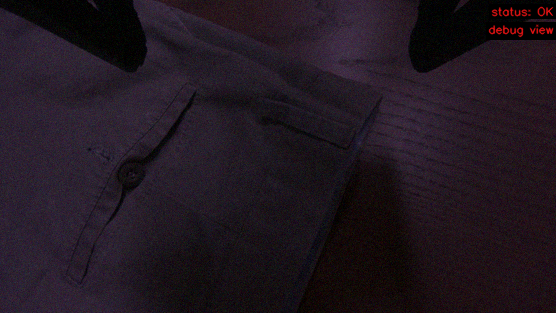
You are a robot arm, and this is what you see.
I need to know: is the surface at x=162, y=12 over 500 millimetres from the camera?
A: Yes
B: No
B
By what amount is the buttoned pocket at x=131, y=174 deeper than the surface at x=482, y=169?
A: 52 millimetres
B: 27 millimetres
B
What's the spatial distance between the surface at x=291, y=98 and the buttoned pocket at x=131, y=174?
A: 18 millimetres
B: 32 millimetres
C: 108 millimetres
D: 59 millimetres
C
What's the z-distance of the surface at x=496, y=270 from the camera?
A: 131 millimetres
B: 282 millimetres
A
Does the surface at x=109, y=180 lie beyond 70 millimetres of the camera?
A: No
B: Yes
B
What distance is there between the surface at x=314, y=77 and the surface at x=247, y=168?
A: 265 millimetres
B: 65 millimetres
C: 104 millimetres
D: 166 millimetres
B
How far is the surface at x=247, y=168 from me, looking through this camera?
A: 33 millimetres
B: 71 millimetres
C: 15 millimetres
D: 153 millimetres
D
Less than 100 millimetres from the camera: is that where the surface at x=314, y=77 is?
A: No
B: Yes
A
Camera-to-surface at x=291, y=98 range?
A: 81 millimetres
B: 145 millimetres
B
